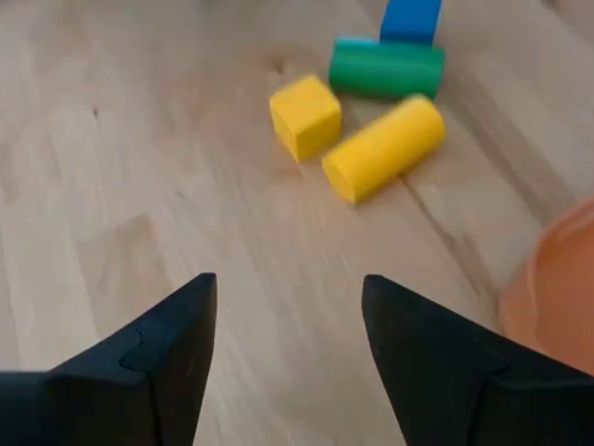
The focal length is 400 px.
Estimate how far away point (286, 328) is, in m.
0.202
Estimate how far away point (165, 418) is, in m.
0.061
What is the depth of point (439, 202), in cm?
21.3
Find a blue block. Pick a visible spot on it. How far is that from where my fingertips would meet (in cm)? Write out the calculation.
Where the fingertips would meet: at (293, 297), depth ≈ 11.0 cm
Blue block: at (411, 17), depth ≈ 22.4 cm
Forward = object depth - fingertip depth = 22.4 - 11.0 = 11.4 cm
Right of the fingertips ≈ 7.7 cm
Down from the fingertips ≈ -13.7 cm
Straight-line distance = sqrt(forward^2 + right^2 + down^2) = sqrt(11.4^2 + 7.7^2 + (-13.7)^2) = 19.4 cm
